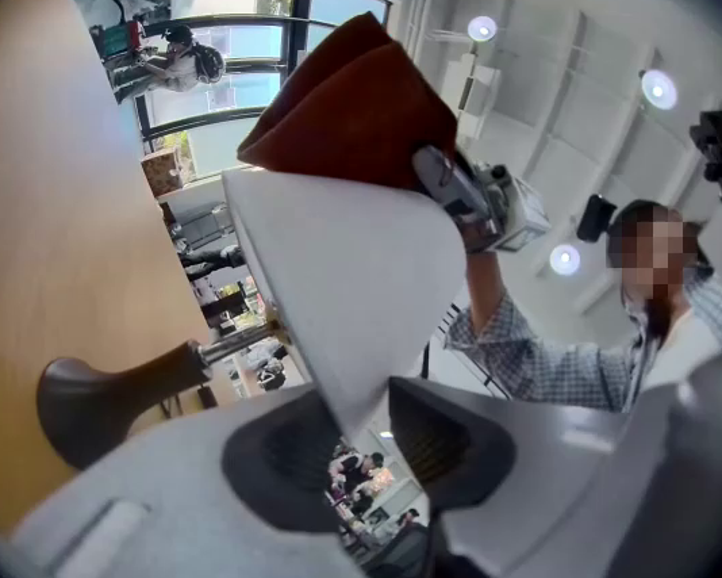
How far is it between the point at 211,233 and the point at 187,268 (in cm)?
89.2

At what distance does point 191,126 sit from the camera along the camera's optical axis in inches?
76.12

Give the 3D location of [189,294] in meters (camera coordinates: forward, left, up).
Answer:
(0.524, 0.535, -0.021)

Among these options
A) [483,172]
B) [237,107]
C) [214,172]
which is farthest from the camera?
[214,172]

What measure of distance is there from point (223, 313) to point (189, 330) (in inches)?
177.03

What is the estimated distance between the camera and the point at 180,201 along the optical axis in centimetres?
236.8

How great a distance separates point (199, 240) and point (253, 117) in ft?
7.521

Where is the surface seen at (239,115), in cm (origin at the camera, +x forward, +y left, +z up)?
(230.0, 190.9, 273.5)

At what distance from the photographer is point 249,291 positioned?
491.1 cm

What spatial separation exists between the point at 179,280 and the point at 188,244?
339.4 centimetres

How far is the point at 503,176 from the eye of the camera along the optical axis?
18.6 centimetres

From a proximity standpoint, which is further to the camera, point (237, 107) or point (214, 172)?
point (214, 172)

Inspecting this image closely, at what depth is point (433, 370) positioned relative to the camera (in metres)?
2.420

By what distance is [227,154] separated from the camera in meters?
2.647

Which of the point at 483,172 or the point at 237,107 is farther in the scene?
the point at 237,107

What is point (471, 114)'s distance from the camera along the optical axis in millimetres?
2725

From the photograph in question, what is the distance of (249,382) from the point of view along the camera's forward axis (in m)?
2.156
